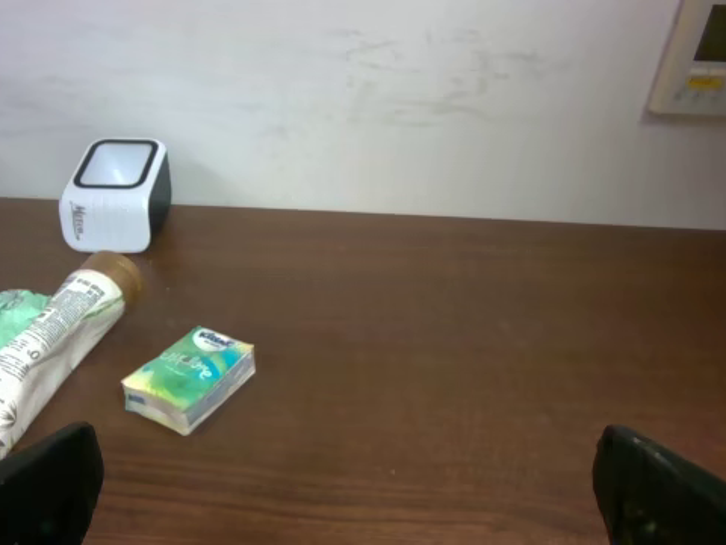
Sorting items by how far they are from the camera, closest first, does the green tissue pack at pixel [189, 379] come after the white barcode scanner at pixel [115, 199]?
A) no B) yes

A

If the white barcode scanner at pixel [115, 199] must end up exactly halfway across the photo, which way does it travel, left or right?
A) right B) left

A

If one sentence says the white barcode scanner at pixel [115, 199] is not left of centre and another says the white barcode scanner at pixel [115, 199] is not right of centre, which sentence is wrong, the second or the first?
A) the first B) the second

A

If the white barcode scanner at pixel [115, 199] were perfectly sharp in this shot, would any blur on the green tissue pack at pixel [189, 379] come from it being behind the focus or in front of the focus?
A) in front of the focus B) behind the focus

A

